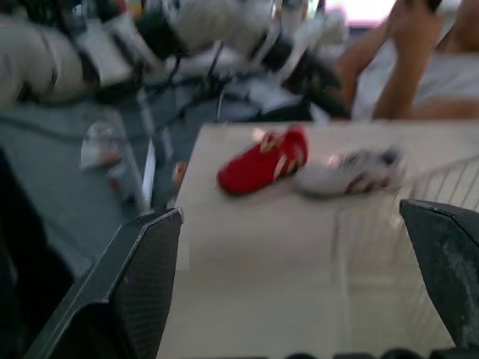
Input: If this image had been mistakenly mirrored left-to-right, on which side of the red shoe at pixel 273,160 would the small white shoe at pixel 363,171 appear, right or left? Answer in JSON.
Output: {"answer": "left"}
Input: The small white shoe at pixel 363,171 would end up on which side, left or right, if the picture were turned through 180°? Answer in JSON.
Output: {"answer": "left"}
